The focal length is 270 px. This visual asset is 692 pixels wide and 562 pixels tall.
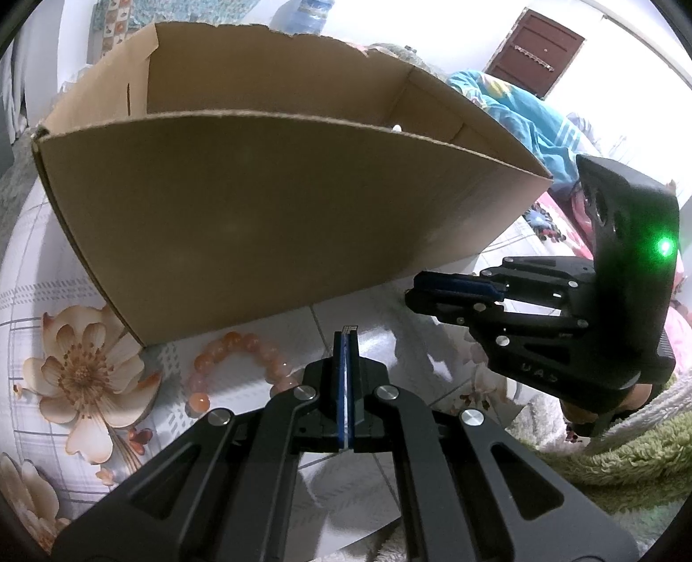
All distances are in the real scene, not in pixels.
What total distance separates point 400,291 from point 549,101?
297.4 centimetres

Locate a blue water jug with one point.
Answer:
[308, 12]

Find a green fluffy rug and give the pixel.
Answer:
(632,456)

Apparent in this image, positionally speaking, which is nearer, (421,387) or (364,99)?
(421,387)

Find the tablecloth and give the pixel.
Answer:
[76,434]

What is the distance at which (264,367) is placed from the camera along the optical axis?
126 millimetres

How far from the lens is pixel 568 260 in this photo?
14.8 cm

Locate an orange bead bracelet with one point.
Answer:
[236, 359]

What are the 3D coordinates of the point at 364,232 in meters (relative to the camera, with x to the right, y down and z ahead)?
(0.007, -0.019, 0.103)

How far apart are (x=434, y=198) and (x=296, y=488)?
14.2 centimetres

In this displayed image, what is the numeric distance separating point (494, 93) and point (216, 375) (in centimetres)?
99.8

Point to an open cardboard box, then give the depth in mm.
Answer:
(255,234), 75 mm

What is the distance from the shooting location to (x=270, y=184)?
6.1 centimetres

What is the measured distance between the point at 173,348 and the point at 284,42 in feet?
0.846

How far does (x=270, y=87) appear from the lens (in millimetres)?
208

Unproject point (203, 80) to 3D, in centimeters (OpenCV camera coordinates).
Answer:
(-12.6, -17.6, 16.8)

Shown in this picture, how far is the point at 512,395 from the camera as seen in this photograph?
174 mm

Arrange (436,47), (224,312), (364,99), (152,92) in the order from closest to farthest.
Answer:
1. (224,312)
2. (152,92)
3. (364,99)
4. (436,47)

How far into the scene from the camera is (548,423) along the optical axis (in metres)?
0.168

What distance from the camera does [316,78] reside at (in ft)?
0.726

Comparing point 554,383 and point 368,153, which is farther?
point 554,383

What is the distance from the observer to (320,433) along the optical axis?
0.069m
